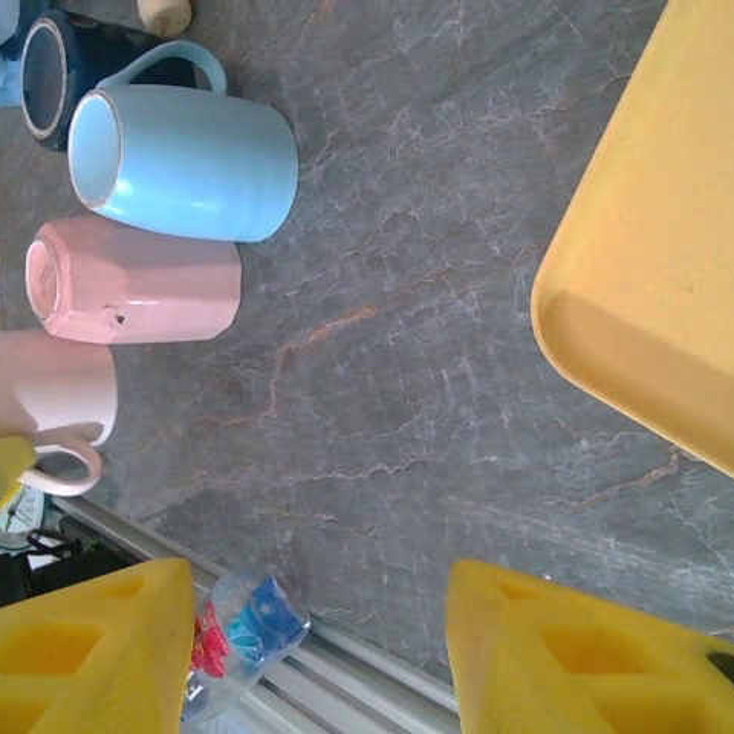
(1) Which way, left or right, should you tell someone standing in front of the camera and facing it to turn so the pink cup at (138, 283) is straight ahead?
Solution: right
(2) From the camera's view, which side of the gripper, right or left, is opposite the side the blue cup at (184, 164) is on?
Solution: right
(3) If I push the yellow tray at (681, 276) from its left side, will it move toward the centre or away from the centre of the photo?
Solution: away from the centre
